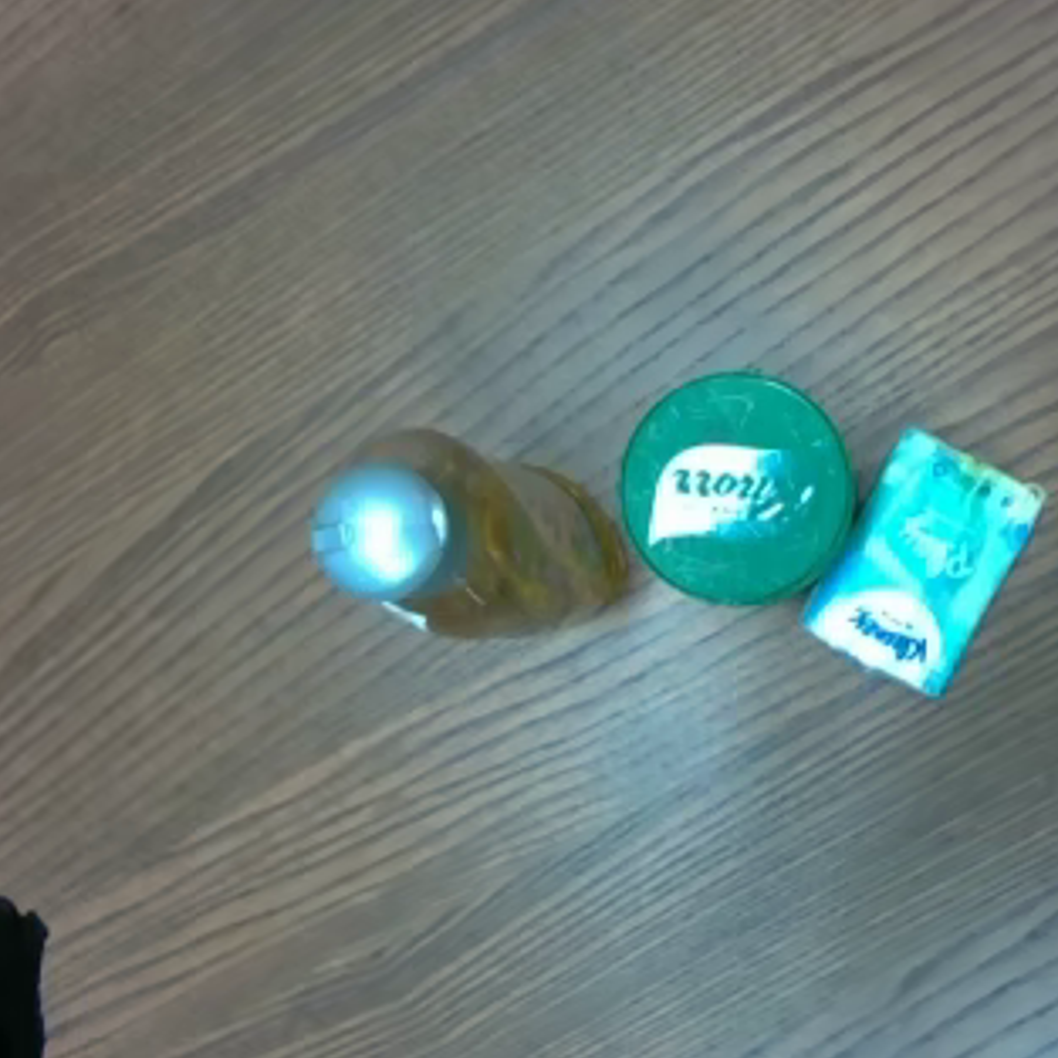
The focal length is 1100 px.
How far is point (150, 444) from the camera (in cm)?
42.8
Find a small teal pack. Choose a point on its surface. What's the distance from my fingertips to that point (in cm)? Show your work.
Where the fingertips would meet: pixel (616, 963), depth ≈ 9.5 cm
Small teal pack: pixel (924, 562), depth ≈ 34.6 cm
Ahead = object depth - fingertip depth = 34.6 - 9.5 = 25.1 cm
Right of the fingertips ≈ 9.7 cm
Down from the fingertips ≈ -3.4 cm
Total distance = √(ahead² + right² + down²) = √(25.1² + 9.7² + (-3.4)²) = 27.1 cm
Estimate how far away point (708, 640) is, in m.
0.39
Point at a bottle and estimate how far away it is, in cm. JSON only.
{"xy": [447, 539], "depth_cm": 23.7}
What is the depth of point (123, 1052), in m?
0.43
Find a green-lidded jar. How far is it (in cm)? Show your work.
Location: (735, 491)
Opposite edges: (620, 488), (853, 488)
Size in pixels = 853 - 620 = 233 px
Physical size ≈ 6.4 cm
Depth = focal length × physical size / size in pixels = 1100 × 6.4 / 233 = 30.2 cm
